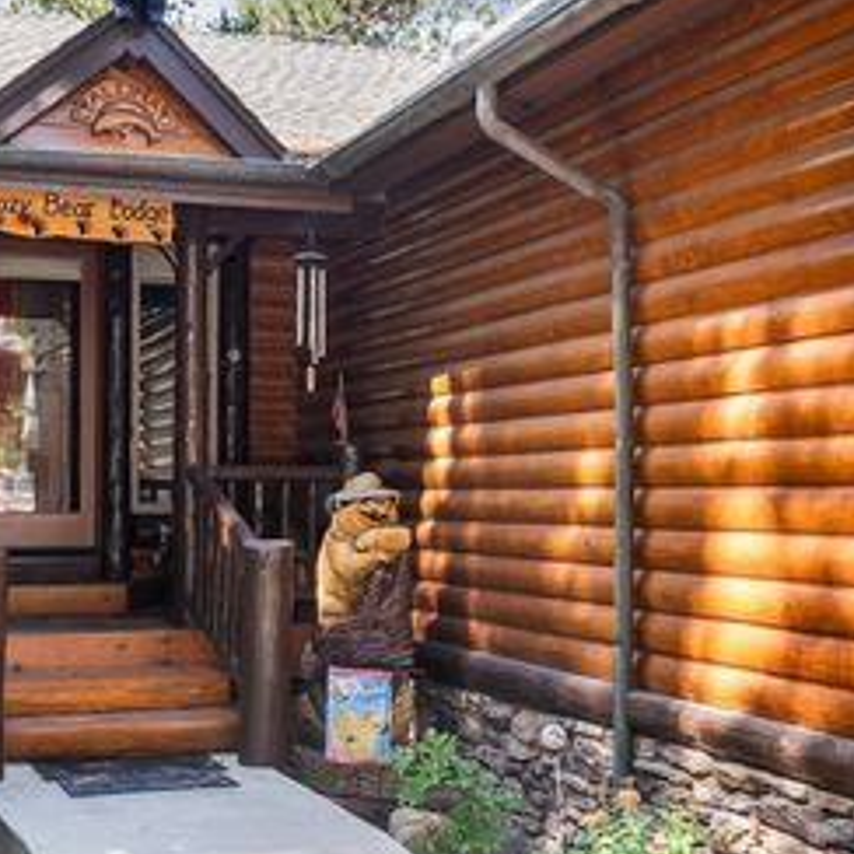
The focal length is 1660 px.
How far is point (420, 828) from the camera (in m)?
8.133
